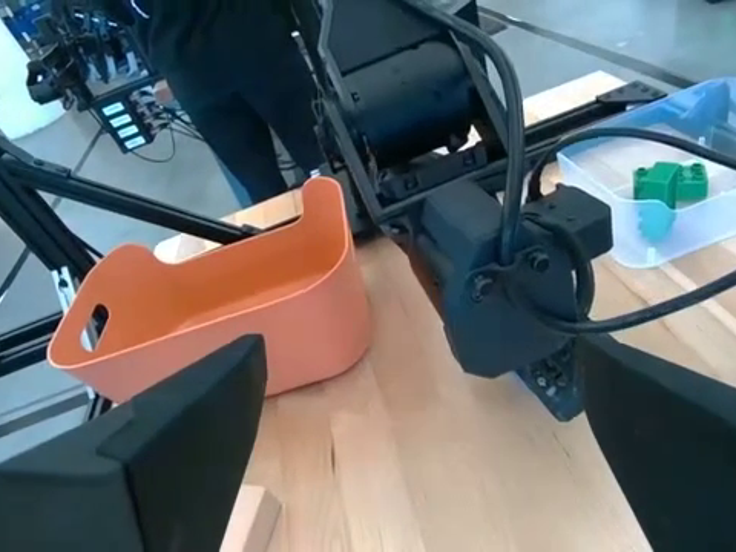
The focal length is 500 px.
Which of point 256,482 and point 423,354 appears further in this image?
point 423,354

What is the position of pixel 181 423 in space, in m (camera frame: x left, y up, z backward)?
(0.027, -0.022, -0.073)

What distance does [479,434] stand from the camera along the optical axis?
0.369m

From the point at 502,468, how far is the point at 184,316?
38.8 centimetres

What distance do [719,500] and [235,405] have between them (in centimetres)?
7.8

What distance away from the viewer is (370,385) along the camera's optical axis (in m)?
0.434

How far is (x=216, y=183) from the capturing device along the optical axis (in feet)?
9.111

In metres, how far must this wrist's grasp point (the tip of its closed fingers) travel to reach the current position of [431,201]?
0.125

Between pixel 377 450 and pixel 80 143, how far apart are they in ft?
13.554

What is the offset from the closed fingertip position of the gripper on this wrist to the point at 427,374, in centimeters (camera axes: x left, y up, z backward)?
(-3.9, -6.7, -31.5)

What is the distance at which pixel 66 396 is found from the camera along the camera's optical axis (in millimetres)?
1865

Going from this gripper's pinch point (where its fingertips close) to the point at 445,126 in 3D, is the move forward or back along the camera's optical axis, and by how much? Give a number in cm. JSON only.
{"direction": "forward", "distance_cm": 12.5}

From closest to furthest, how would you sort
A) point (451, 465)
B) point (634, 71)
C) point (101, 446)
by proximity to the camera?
point (101, 446)
point (451, 465)
point (634, 71)

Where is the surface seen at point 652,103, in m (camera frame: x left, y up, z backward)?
(-0.320, 0.194, -0.547)

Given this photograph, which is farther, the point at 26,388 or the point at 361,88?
the point at 26,388

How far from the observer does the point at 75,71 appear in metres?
1.610

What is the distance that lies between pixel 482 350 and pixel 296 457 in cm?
24.5

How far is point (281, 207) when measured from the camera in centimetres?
72.3

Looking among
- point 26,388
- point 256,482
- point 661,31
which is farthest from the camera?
point 661,31

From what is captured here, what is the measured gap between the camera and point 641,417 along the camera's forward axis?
0.274ft

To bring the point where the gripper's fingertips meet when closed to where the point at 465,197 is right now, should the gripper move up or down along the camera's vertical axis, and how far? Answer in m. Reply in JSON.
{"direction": "up", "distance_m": 0.052}

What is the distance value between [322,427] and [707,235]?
1.216 feet

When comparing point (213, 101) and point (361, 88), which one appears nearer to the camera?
point (361, 88)

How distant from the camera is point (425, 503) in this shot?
1.124 feet

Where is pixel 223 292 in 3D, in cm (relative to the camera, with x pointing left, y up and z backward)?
(16.3, -1.8, -56.0)

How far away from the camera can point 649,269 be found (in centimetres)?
43.4

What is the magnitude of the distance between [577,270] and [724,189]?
392mm
